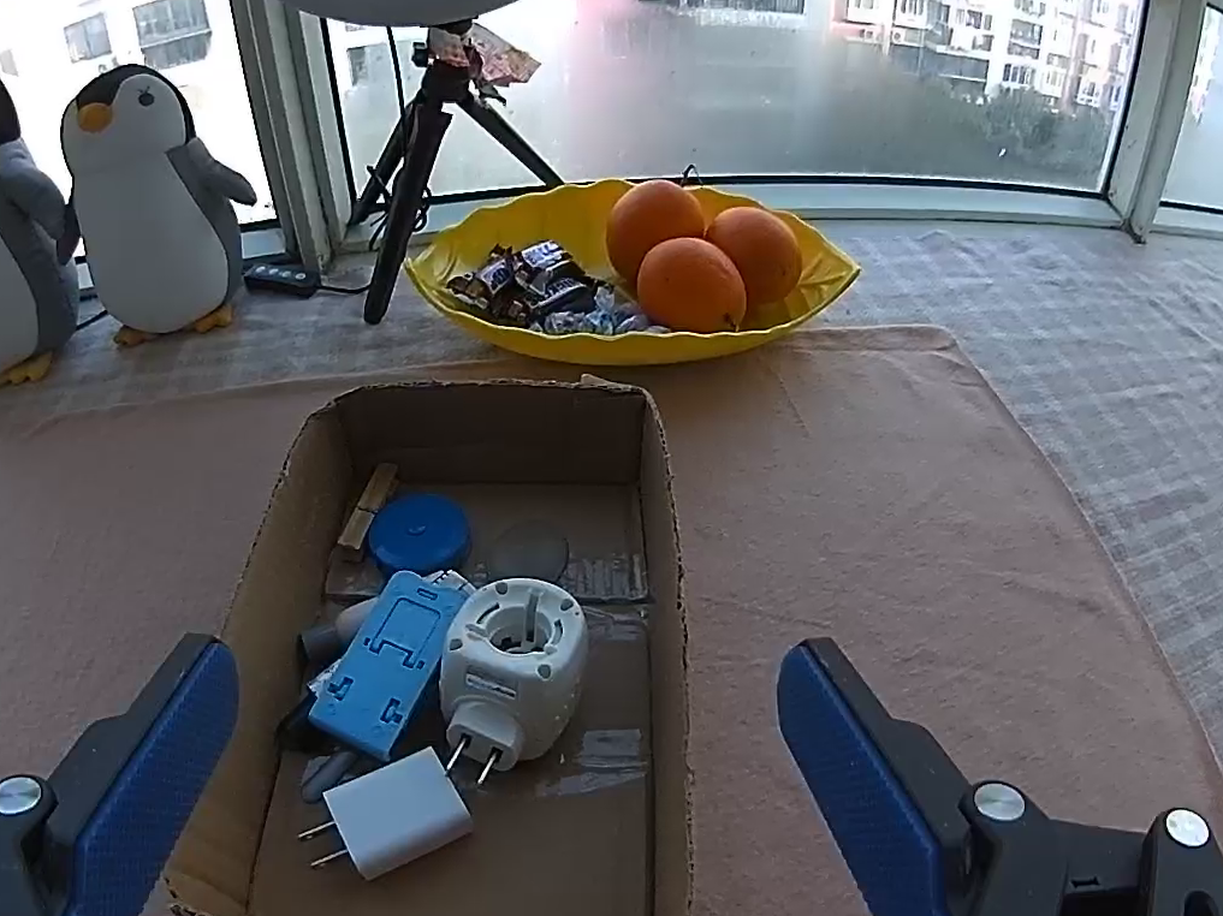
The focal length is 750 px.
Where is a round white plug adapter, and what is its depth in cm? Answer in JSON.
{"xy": [515, 664], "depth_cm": 26.2}
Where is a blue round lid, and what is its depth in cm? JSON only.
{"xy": [425, 531], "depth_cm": 35.5}
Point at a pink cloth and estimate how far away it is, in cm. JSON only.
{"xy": [924, 519], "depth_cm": 36.0}
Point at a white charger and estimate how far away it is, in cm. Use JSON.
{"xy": [401, 814], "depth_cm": 24.5}
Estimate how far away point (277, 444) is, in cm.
44.5
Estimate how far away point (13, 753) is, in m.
0.291
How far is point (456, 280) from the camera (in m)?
0.490
